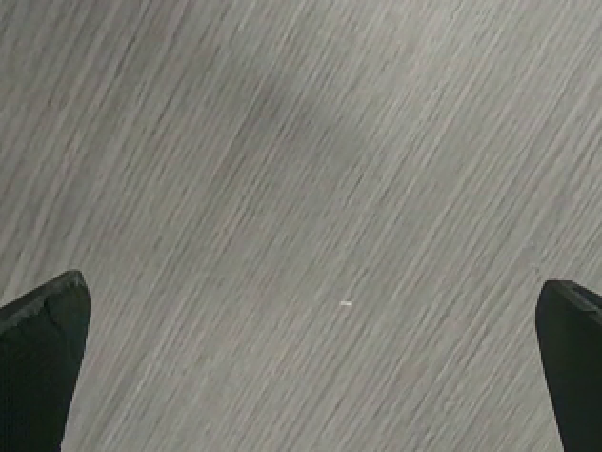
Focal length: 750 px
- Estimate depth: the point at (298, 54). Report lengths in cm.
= 22.9
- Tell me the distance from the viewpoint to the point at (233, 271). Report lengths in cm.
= 25.1
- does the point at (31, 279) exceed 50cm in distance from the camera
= No.
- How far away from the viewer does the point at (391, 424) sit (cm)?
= 28.1
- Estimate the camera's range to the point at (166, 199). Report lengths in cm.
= 23.9
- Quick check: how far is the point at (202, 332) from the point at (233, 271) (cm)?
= 2.4
